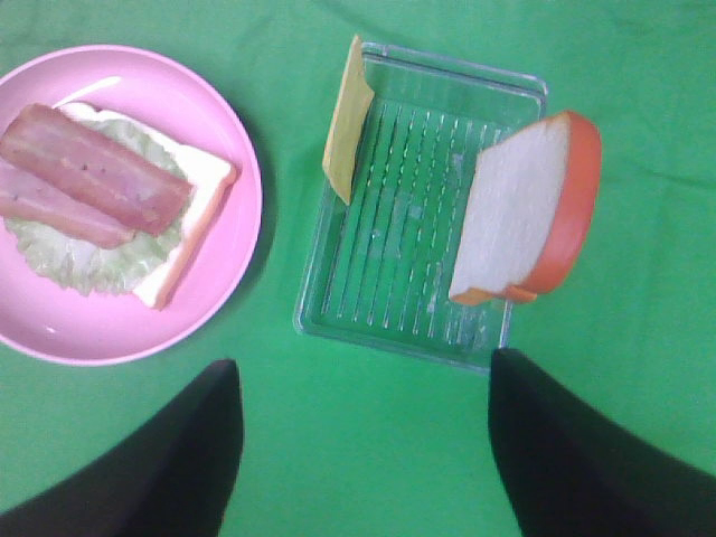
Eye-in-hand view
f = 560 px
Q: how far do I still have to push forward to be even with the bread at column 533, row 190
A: 0.192 meters
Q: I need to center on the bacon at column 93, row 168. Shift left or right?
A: Left
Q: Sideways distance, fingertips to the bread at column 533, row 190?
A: Right by 0.099 meters
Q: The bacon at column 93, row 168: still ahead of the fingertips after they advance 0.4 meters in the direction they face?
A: No
